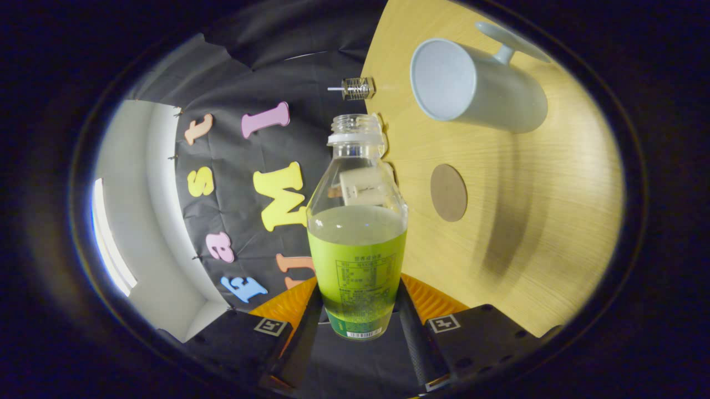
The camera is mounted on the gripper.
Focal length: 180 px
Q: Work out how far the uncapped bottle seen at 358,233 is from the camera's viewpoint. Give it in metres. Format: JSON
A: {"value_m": 0.09}
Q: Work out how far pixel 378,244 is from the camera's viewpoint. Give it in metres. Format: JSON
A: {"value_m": 0.09}
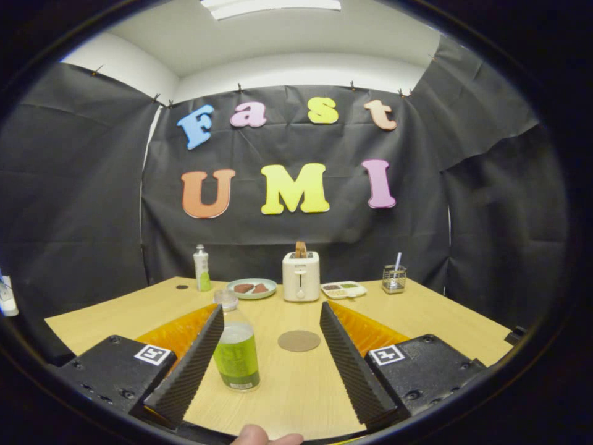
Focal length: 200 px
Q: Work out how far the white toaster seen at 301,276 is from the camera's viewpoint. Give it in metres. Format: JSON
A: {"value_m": 0.61}
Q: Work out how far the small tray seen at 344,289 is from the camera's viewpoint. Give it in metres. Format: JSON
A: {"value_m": 0.67}
